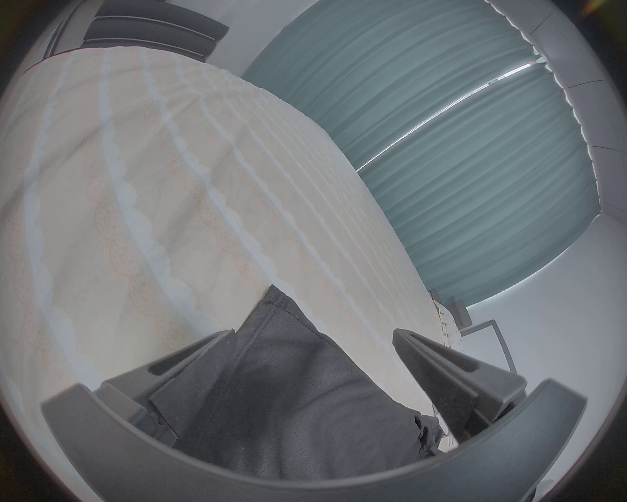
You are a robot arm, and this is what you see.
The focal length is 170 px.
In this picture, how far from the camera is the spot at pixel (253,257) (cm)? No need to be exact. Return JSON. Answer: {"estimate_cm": 15}
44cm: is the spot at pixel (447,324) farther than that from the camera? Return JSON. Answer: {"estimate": true}
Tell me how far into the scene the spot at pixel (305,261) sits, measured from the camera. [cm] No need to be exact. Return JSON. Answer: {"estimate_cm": 21}
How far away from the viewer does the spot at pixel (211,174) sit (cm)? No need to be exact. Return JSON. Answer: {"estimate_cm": 15}
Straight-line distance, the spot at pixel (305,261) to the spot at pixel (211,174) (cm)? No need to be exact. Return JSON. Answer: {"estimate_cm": 14}
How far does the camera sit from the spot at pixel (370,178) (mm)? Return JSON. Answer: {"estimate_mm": 1290}
